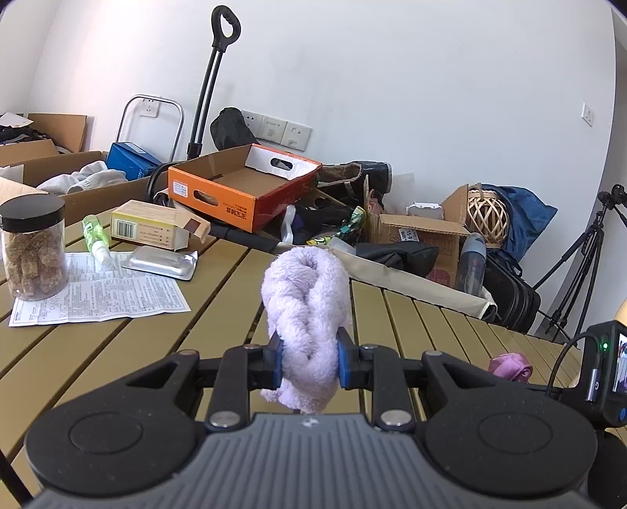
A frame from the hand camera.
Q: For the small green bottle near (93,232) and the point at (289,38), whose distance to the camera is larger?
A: the point at (289,38)
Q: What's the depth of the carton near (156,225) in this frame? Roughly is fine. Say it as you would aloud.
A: thirty-seven centimetres
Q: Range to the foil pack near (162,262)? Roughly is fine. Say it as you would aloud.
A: thirty-four centimetres
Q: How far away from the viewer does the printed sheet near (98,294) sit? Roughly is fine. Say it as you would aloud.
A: twenty-five centimetres
